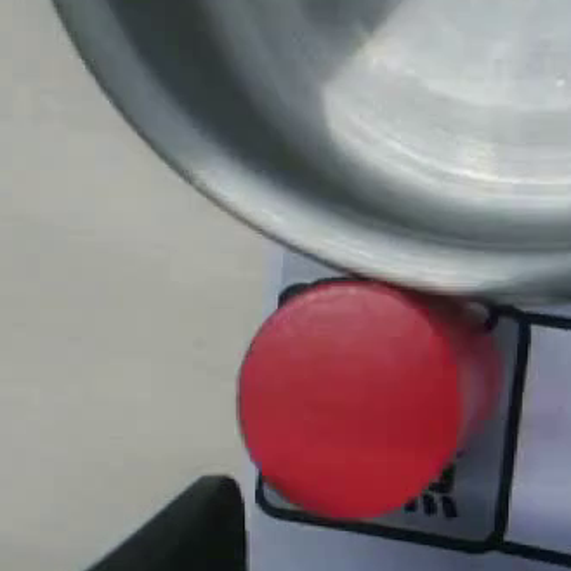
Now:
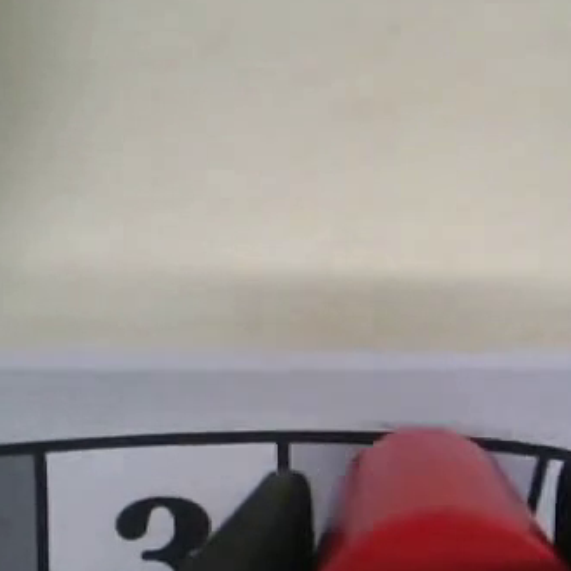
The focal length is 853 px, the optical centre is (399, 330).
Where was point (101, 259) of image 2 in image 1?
out of view
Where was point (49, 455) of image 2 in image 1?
out of view
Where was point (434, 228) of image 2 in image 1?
out of view
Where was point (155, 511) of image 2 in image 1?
out of view
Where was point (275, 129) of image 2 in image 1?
out of view
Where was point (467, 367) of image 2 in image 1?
out of view
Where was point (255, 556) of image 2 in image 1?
on the gripper
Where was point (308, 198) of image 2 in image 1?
out of view
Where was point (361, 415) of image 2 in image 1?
out of view
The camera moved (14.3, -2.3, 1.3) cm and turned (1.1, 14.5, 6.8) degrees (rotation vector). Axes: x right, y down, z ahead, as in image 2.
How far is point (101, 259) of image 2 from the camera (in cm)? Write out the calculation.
Same point in image 1: out of view, so can't triangulate
Depth by eye: about 16.3 cm
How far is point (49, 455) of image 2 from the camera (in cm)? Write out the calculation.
Same point in image 1: out of view, so can't triangulate
Depth by eye: about 16.4 cm
